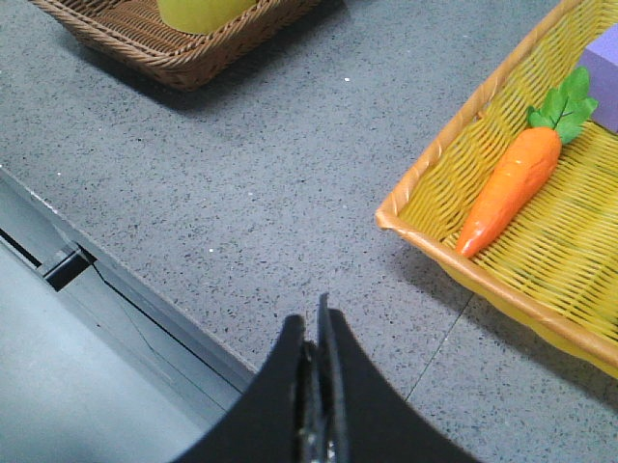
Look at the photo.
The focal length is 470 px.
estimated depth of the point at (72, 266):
621mm
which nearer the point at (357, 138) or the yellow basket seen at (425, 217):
the yellow basket seen at (425, 217)
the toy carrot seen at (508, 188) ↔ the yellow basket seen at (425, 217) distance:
72mm
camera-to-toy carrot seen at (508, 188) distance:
352mm
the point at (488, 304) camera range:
337mm
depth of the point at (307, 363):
93mm
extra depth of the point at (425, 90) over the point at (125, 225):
100mm
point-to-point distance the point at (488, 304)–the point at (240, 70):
336mm
